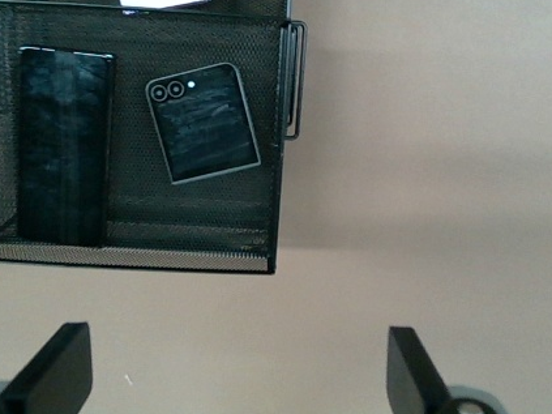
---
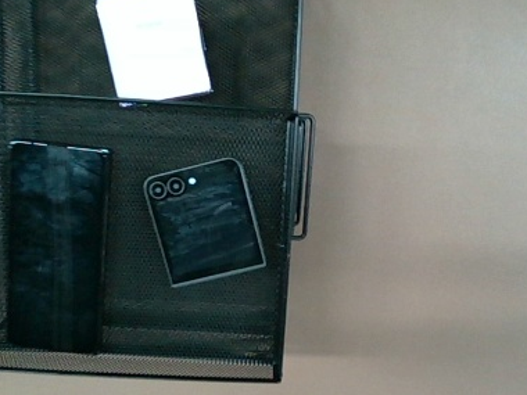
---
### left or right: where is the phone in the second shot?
left

